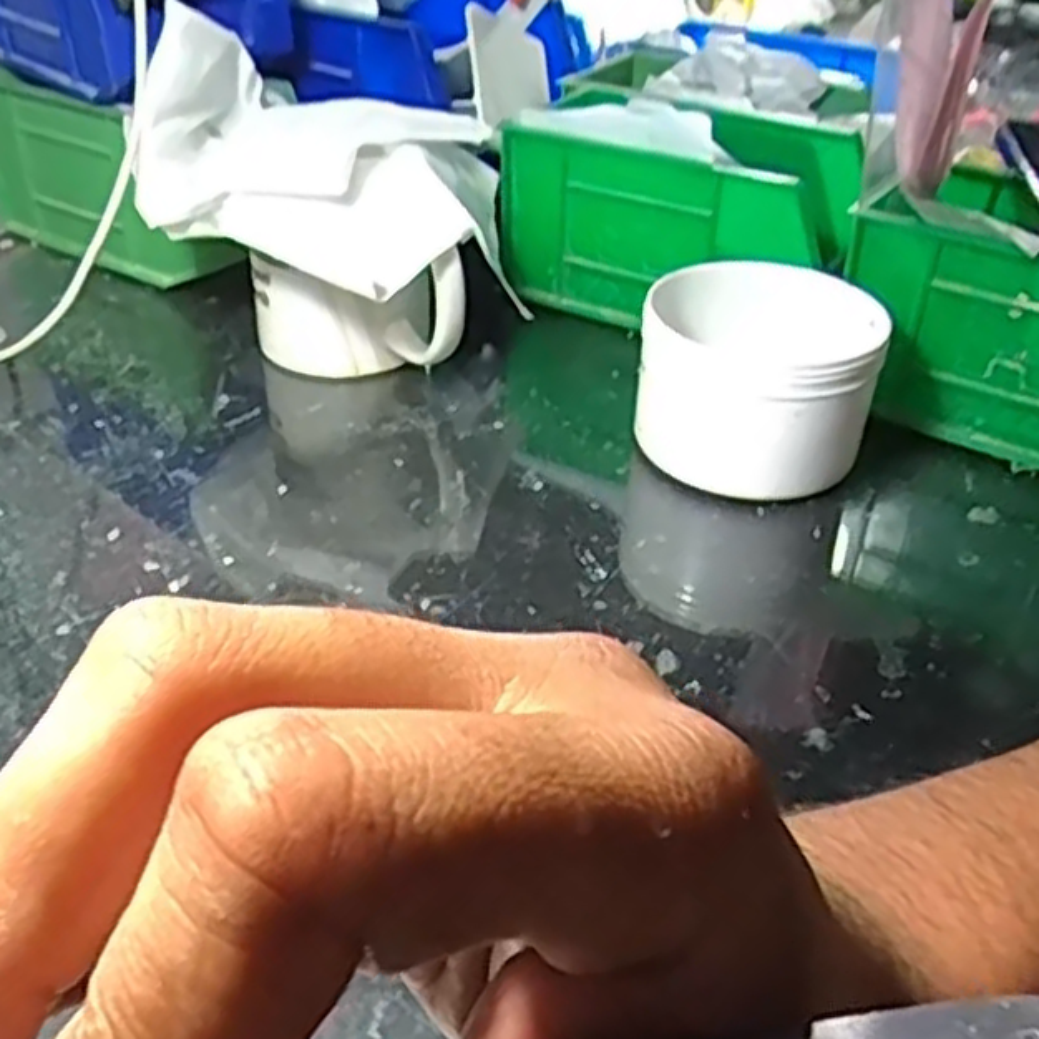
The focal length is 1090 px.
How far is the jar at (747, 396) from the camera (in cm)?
43.4
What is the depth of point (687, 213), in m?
0.506
